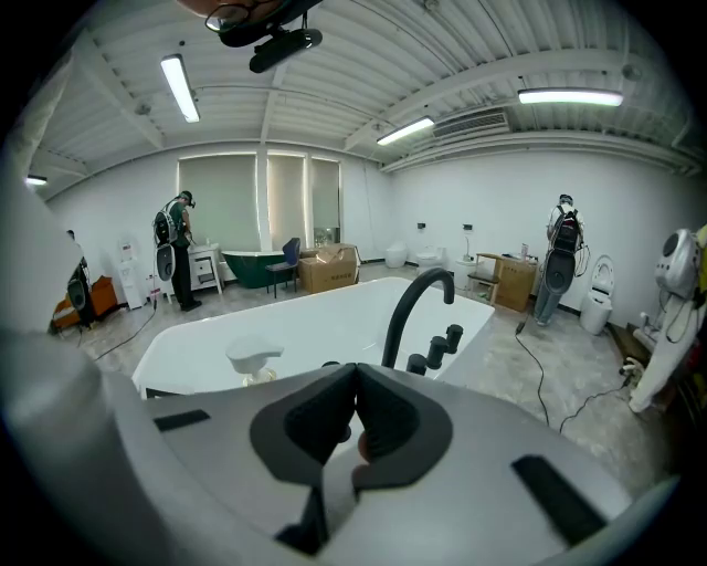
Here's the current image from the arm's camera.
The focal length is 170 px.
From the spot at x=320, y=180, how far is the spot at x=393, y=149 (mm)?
2003mm
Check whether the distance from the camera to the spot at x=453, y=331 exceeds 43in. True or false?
false
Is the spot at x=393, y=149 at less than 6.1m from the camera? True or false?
true
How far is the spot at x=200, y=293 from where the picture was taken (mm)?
2509mm
